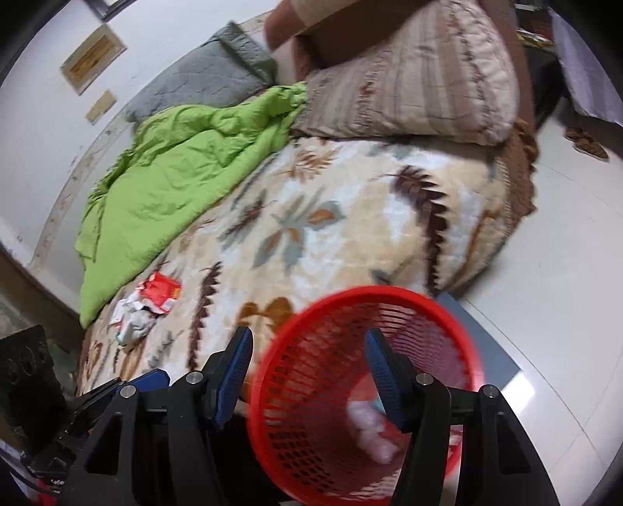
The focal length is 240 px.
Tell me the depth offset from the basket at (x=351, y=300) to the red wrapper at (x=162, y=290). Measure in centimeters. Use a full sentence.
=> The difference in camera distance, the red wrapper at (x=162, y=290) minus the basket at (x=351, y=300), is 19.5 cm.
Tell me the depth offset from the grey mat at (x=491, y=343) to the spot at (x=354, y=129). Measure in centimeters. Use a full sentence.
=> The difference in camera distance, the spot at (x=354, y=129) minus the grey mat at (x=491, y=343), is 14.7 cm.
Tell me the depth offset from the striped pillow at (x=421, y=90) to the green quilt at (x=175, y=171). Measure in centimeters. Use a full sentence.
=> The difference in camera distance, the green quilt at (x=175, y=171) minus the striped pillow at (x=421, y=90), is 44.7 cm.
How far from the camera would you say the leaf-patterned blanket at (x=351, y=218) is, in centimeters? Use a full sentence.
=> The leaf-patterned blanket at (x=351, y=218) lies at roughly 30.6 cm from the camera.
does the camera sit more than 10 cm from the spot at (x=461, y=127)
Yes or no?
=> yes
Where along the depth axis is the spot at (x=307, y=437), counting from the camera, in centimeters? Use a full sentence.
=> The range from the camera to the spot at (x=307, y=437) is 22.0 cm.
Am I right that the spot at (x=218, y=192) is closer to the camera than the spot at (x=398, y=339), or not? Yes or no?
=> no
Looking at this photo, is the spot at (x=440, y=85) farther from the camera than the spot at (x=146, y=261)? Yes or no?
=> no
